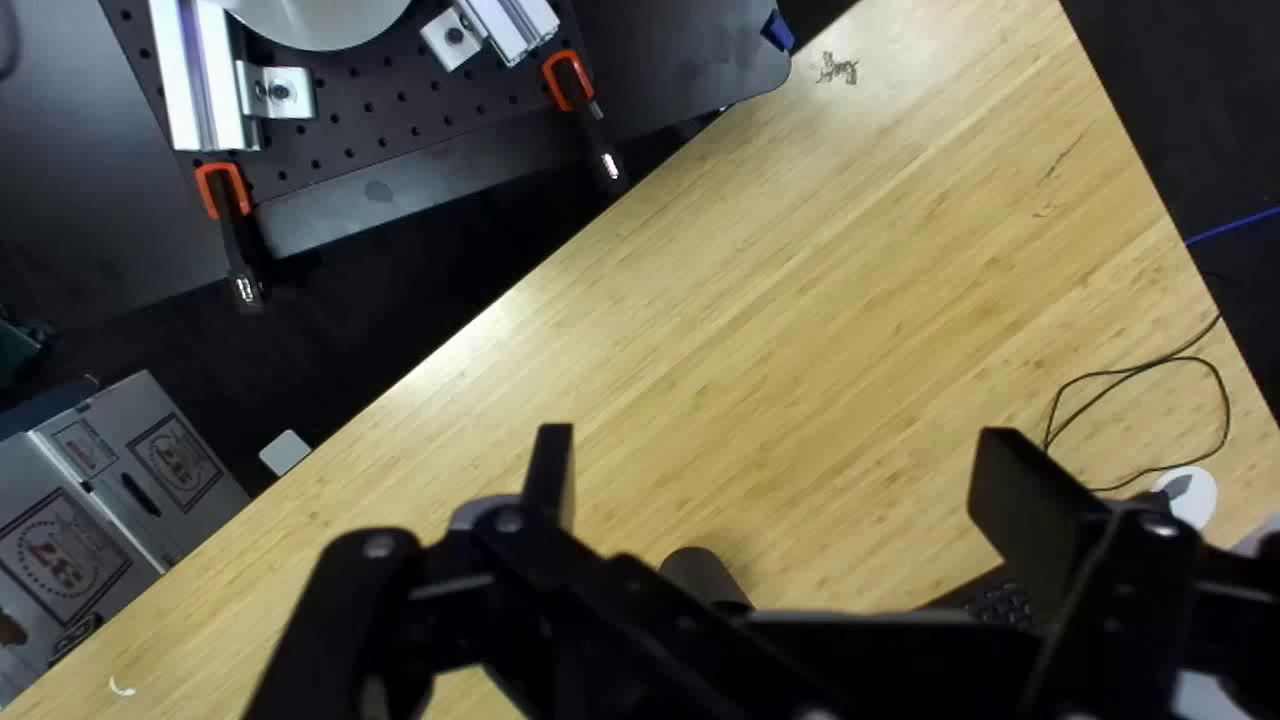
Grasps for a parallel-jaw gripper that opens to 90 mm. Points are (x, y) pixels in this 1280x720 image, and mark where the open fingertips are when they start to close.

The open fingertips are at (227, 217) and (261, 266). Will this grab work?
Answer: No

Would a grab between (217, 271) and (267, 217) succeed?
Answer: Yes

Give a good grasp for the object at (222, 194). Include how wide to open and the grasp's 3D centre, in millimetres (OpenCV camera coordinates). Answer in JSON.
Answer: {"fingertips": [[216, 238], [267, 233]], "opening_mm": 35, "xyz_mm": [-287, -92, 530]}

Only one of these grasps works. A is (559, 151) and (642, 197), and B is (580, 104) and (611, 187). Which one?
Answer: A

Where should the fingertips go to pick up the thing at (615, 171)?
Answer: [[566, 134], [614, 109]]

